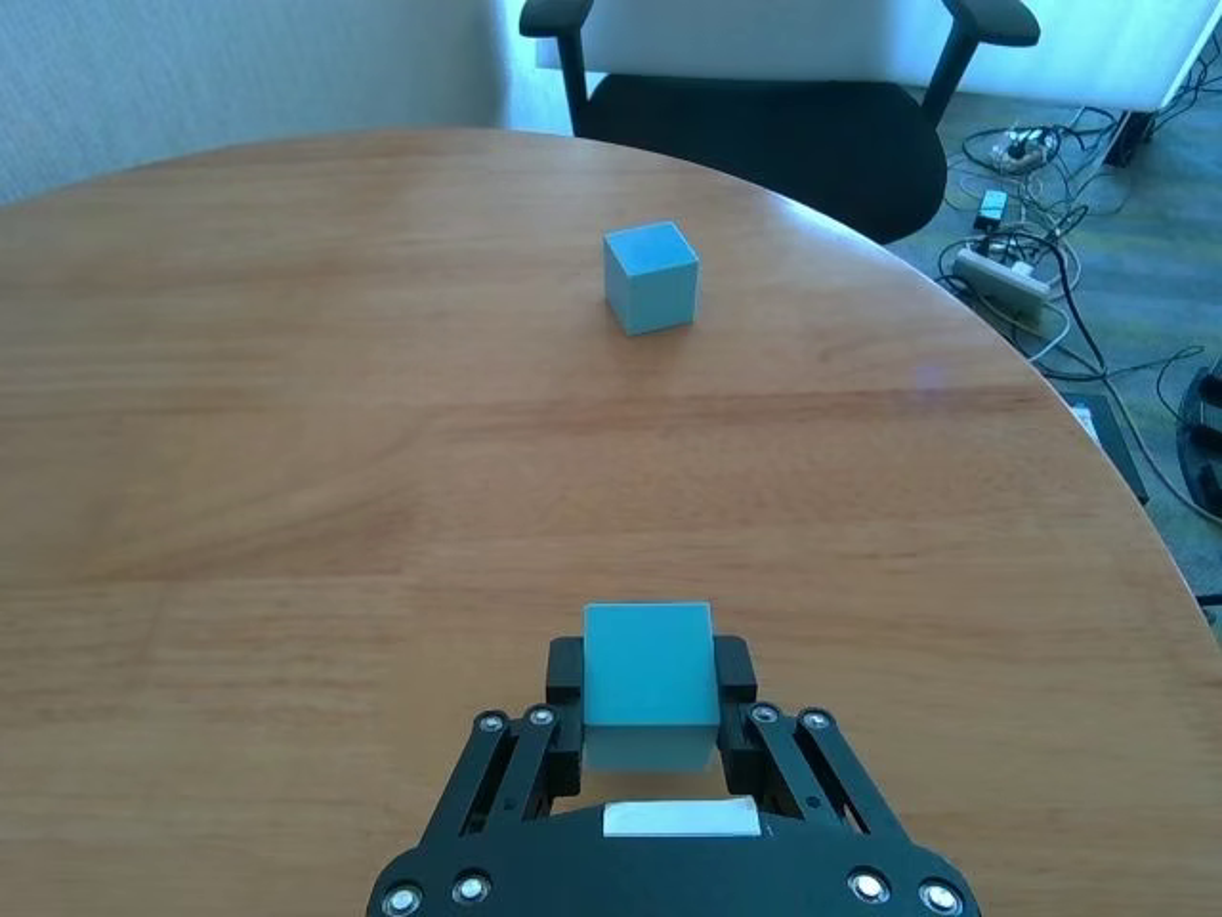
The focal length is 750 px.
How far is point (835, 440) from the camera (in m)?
0.268
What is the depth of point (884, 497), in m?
0.250
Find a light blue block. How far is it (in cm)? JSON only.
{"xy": [652, 266], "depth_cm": 28.9}
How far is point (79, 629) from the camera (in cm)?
22.6
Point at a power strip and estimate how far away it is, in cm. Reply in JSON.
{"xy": [1016, 291], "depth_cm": 142.6}
